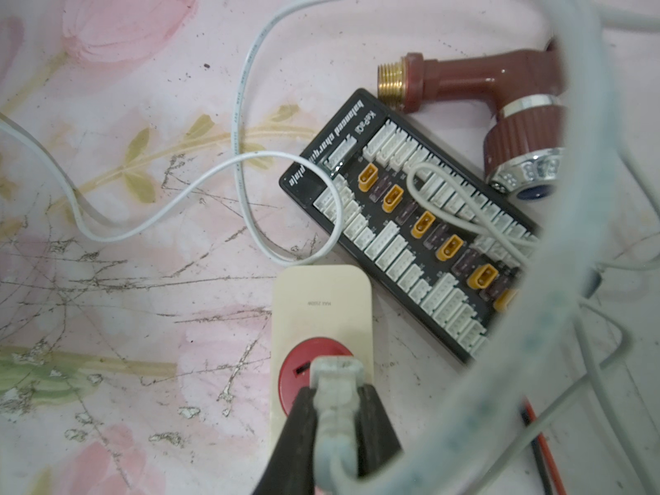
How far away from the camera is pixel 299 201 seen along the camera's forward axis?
0.14m

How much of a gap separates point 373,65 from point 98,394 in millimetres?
246

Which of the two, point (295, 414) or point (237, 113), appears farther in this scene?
point (237, 113)

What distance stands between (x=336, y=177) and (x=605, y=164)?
0.14 meters

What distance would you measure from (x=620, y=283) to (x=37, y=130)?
371 mm

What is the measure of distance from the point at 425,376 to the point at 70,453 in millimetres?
205

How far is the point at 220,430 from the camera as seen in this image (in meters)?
0.15

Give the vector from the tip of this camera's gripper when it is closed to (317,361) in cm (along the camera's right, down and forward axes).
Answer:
(-0.6, -1.0, 0.6)

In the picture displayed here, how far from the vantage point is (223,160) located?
6.90 inches

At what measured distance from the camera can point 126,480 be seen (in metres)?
0.16

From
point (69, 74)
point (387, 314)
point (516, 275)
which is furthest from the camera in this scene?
point (69, 74)

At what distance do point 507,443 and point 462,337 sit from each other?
54mm

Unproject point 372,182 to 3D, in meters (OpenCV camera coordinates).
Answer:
(0.022, -0.031, 0.142)

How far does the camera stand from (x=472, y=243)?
129 millimetres

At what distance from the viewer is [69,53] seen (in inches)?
8.12

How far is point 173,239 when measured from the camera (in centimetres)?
17.3

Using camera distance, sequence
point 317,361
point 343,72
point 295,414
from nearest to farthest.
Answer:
point 295,414 < point 317,361 < point 343,72

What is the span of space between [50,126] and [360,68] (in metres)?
0.22

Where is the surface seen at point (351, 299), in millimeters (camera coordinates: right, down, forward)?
(10, 21, 123)

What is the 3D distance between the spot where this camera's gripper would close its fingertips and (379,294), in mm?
64

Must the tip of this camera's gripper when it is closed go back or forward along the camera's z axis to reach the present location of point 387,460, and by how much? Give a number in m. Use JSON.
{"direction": "back", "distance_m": 0.034}

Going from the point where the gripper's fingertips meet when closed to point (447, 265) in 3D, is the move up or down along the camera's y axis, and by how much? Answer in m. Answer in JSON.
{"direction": "up", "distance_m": 0.041}

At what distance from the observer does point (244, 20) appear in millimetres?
187

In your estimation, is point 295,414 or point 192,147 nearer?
point 295,414

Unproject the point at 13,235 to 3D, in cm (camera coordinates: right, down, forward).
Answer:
(-21.5, -0.8, 19.0)

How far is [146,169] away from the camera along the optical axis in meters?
0.18
